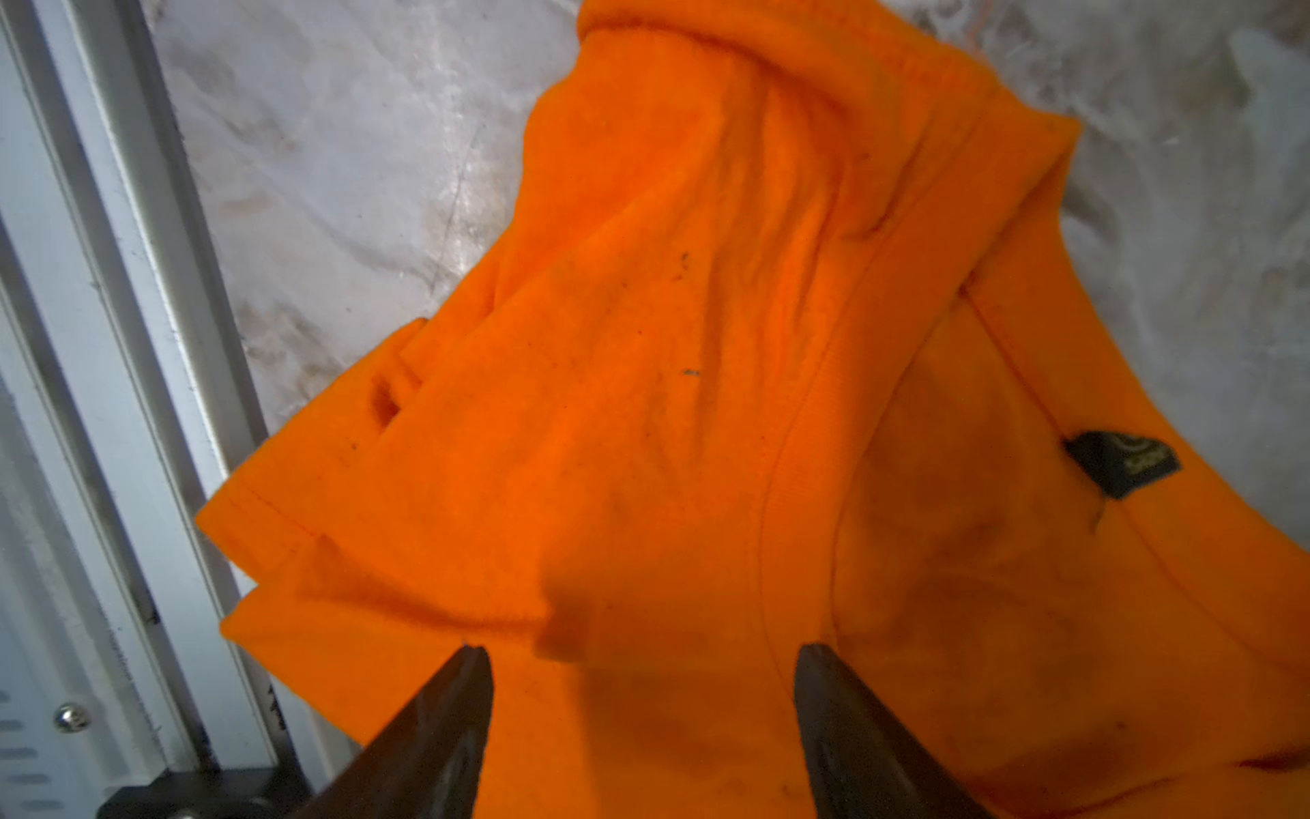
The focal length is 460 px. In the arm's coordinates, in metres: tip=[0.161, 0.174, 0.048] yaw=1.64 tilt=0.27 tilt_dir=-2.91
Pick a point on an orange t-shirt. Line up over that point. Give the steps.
Orange t-shirt: pixel (707, 445)
Going straight down, the gripper lands at: (653, 589)
Offset right in the picture ~ 0.013 m
Offset up in the picture ~ 0.038 m
Picture right, in the arm's axes = (cos(yaw), sin(yaw)) = (cos(1.64), sin(1.64)) = (-0.069, 0.998)
Picture up, in the arm's axes = (-sin(yaw), cos(yaw)) = (-0.998, -0.069)
Move = offset right * picture right + offset up * picture up = 0.013 * (-0.069, 0.998) + 0.038 * (-0.998, -0.069) = (-0.039, 0.010) m
New position = tip + move = (0.161, 0.174) + (-0.039, 0.010) = (0.122, 0.184) m
Length of the move = sqrt((-0.039)**2 + 0.010**2) = 0.040 m
Lined up before moving (within 0.02 m)? 0.040 >= 0.02, so no
